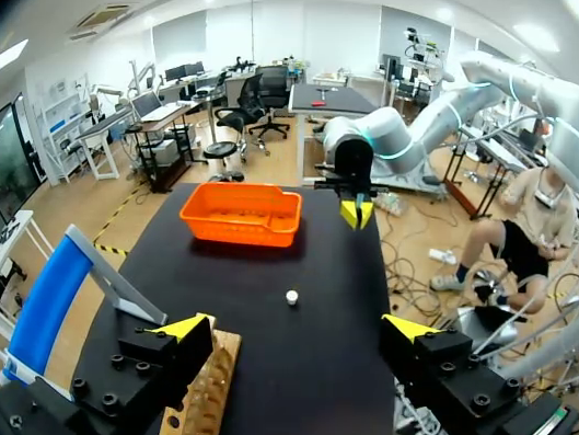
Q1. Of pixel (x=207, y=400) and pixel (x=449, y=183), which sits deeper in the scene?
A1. pixel (x=449, y=183)

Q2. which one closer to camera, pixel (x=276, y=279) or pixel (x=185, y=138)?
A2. pixel (x=276, y=279)

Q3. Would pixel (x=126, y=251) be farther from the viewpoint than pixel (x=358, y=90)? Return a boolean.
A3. false

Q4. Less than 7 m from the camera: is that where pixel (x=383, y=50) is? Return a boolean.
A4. true

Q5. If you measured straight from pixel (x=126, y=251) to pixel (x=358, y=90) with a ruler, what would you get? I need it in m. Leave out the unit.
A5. 4.74

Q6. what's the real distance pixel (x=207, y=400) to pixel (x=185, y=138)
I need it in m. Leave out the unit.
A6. 2.79

